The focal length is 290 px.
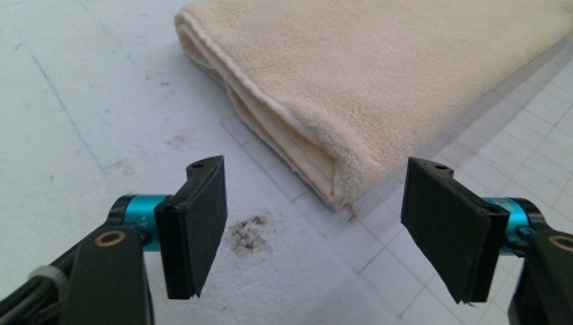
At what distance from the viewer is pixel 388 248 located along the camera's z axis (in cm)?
14.4

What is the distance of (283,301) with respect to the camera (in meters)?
0.124

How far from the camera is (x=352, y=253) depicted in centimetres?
14.1

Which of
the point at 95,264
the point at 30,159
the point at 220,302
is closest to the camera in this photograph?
the point at 95,264

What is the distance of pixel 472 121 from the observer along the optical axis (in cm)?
21.0

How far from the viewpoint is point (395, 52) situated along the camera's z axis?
0.200 meters

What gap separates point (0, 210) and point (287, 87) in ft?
0.499

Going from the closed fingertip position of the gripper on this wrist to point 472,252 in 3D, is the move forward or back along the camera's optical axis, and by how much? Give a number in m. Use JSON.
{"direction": "back", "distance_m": 0.044}

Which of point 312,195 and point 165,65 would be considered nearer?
point 312,195

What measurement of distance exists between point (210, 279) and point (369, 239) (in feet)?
0.256

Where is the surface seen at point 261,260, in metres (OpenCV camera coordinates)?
(-0.012, 0.045, 0.134)

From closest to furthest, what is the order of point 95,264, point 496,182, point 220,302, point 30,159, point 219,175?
point 95,264, point 219,175, point 220,302, point 30,159, point 496,182

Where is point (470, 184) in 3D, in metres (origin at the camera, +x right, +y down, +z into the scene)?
(0.110, 0.013, 0.174)

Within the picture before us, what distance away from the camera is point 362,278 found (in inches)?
5.27

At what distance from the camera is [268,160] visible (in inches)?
6.70

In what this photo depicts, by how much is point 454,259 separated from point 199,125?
15.2 centimetres

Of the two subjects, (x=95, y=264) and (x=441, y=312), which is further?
(x=441, y=312)

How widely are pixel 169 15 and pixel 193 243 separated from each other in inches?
9.87

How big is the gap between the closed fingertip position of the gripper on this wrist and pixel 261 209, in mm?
46

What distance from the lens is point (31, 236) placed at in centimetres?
13.1

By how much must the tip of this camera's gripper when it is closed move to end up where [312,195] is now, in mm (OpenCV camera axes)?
(5, 10, 45)

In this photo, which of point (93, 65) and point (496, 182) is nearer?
point (496, 182)

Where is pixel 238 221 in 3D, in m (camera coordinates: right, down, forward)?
(-0.024, 0.029, 0.145)

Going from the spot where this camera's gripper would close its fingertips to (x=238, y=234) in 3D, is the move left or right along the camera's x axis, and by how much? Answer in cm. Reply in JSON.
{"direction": "left", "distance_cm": 3.3}

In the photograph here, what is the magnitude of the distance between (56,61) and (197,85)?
0.104 m

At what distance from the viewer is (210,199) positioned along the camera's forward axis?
86 millimetres

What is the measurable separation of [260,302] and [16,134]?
6.49 inches
